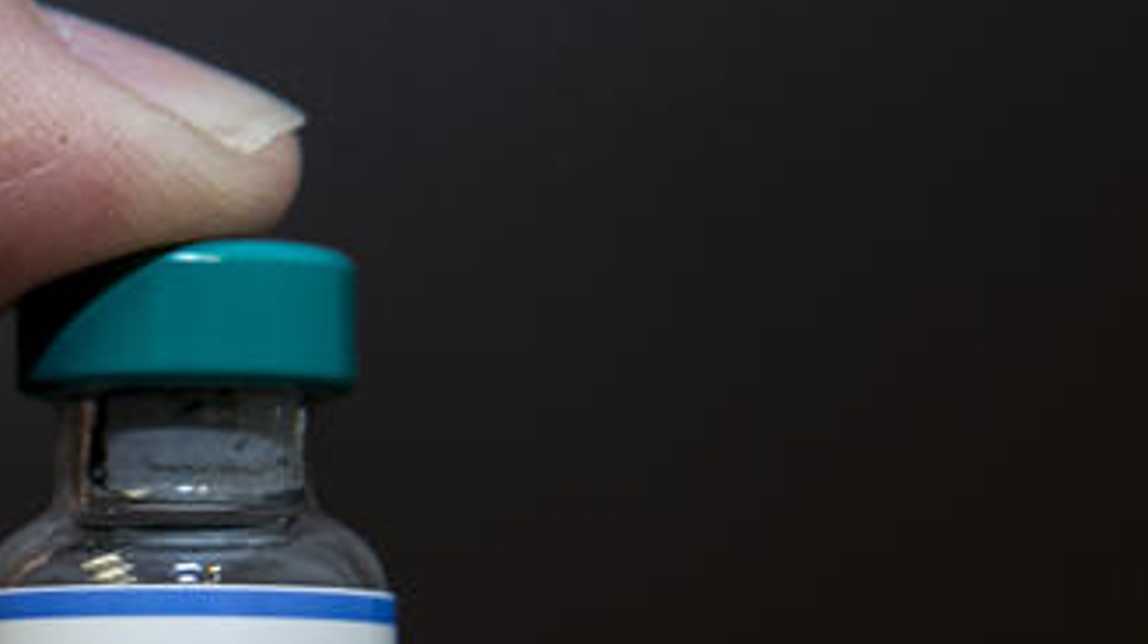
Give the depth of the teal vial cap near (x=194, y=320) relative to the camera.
15.8 cm
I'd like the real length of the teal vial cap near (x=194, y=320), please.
1.3 cm
